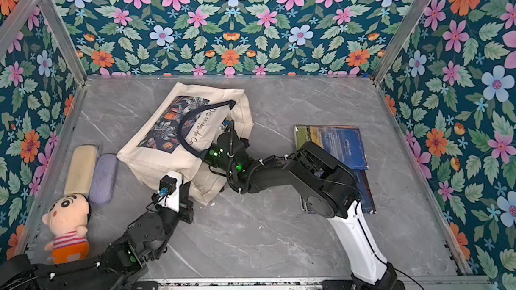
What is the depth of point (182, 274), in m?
0.792
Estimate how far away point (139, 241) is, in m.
0.598
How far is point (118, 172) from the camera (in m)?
0.972
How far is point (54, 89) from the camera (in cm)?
108.7
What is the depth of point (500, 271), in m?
0.754
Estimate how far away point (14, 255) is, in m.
0.862
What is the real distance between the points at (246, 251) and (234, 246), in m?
0.034
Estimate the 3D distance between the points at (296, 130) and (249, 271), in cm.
45.0
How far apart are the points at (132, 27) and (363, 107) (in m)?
0.883
